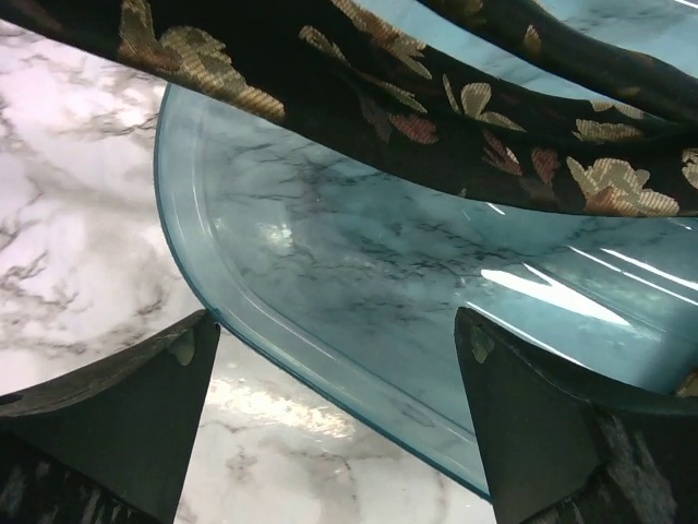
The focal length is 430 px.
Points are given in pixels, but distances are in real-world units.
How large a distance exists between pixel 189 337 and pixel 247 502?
13.1 centimetres

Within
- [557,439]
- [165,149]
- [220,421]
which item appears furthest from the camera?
[165,149]

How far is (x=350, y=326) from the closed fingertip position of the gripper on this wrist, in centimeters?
6.3

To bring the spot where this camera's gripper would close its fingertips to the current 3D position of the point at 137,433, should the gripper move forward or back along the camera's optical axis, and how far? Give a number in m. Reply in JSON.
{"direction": "back", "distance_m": 0.055}

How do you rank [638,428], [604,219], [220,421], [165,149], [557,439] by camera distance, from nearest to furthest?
[638,428] → [557,439] → [604,219] → [220,421] → [165,149]

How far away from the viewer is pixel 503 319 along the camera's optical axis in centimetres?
19.9

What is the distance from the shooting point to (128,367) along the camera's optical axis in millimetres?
95

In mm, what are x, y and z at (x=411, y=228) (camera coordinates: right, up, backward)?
(29, 17, -210)

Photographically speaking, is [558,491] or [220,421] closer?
[558,491]

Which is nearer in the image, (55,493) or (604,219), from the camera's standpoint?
(55,493)

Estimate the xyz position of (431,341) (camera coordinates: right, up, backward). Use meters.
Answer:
(0.038, -0.036, -0.204)

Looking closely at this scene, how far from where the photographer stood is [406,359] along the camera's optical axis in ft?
0.672

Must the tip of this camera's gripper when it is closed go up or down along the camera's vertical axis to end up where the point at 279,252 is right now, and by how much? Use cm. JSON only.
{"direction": "up", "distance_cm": 2.6}

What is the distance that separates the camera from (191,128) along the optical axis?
0.774 ft

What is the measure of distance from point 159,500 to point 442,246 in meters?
0.153

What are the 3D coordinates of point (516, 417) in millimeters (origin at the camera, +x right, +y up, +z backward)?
(37, -35, -96)

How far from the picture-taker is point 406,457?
20.0 cm

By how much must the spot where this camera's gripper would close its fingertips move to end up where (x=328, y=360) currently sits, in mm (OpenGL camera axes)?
(-5, -28, -62)

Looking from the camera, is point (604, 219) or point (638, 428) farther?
point (604, 219)

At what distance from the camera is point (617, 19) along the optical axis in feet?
0.669

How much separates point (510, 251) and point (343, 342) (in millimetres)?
91

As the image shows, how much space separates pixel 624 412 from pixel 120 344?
0.237 meters

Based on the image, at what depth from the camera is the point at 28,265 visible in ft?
0.803

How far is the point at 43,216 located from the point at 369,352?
0.204 metres

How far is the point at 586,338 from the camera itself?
19.2 centimetres

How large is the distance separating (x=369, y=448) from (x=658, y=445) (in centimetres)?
16.8

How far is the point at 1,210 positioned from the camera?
0.825ft
